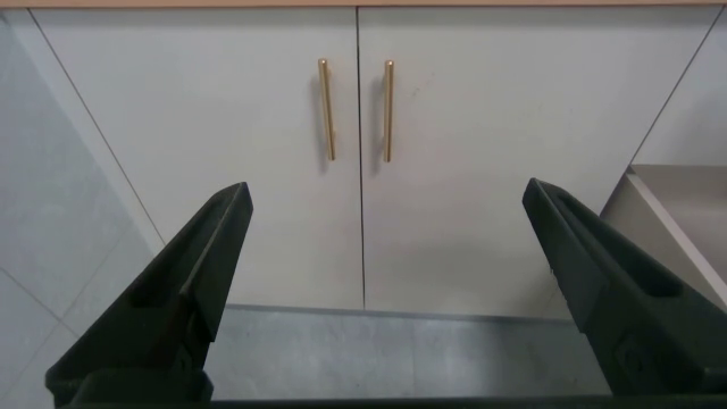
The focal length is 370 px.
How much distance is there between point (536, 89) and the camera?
1.517 feet

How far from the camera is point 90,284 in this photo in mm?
583

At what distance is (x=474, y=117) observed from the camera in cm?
49.5

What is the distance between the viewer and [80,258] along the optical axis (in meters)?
0.562

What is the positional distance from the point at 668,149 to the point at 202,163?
2.276ft

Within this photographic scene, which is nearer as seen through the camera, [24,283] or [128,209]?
[24,283]

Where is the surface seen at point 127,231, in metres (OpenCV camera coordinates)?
(-0.419, 0.037, 0.660)

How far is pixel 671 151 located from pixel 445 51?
0.375 m

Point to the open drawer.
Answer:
(670,216)

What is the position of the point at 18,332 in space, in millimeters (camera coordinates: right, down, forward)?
(-444, 158, 473)

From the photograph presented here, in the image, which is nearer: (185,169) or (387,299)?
(185,169)

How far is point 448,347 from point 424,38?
0.712m

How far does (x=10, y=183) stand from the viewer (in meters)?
0.453

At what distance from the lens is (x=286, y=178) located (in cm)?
58.5

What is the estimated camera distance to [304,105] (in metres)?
0.494

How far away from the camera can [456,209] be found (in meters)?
0.613

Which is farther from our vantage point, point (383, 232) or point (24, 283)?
point (383, 232)

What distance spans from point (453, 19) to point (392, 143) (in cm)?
18.0
